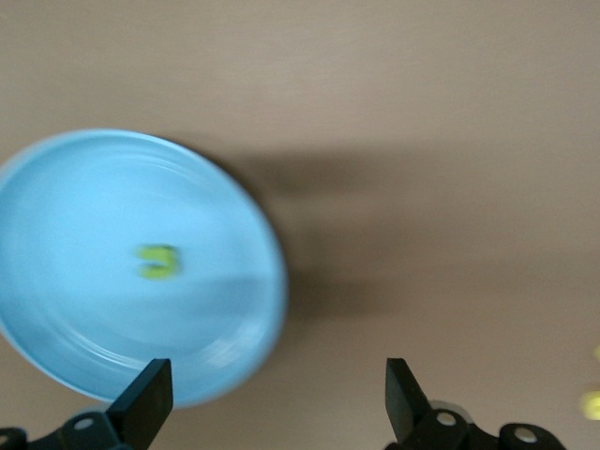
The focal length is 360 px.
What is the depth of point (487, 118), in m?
0.233
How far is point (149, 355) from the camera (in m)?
0.271
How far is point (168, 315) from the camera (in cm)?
26.5
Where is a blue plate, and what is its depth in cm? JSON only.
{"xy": [94, 187], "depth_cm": 23.9}
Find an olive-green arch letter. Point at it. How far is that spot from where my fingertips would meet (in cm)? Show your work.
Where the fingertips would meet: pixel (280, 366), depth ≈ 16.4 cm
Olive-green arch letter: pixel (157, 262), depth ≈ 25.1 cm
Forward = object depth − fingertip depth = 25.1 − 16.4 = 8.7 cm
Right of the fingertips ≈ -9.1 cm
Down from the fingertips ≈ -3.9 cm
Straight-line distance = √(forward² + right² + down²) = √(8.7² + (-9.1)² + (-3.9)²) = 13.2 cm
